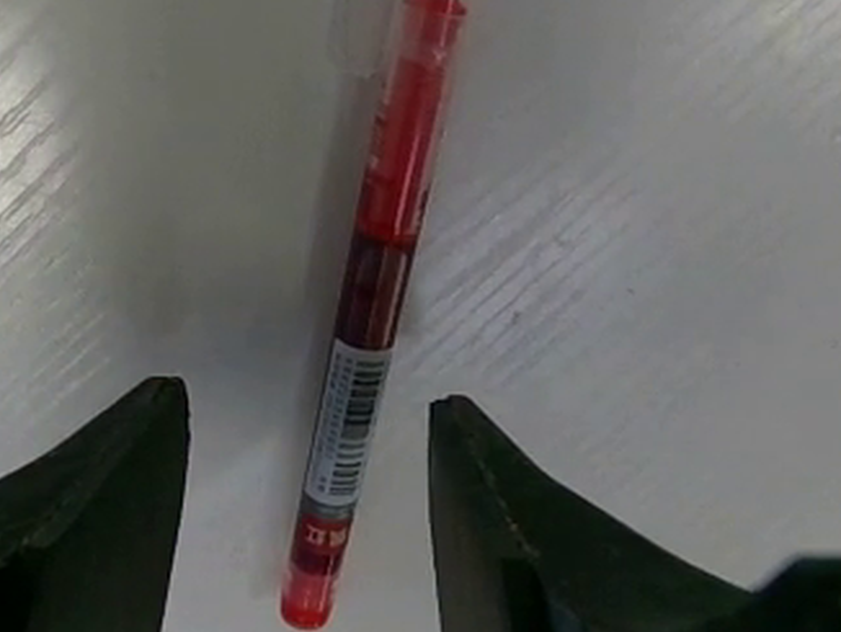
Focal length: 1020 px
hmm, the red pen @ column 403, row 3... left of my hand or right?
right
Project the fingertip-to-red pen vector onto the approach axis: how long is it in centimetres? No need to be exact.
4
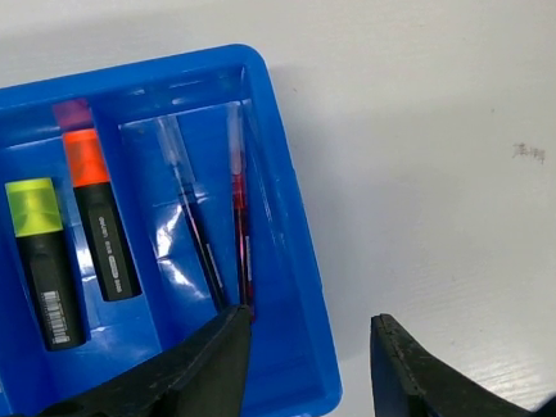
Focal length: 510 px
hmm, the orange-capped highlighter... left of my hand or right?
left
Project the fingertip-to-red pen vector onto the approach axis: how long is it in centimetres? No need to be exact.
20
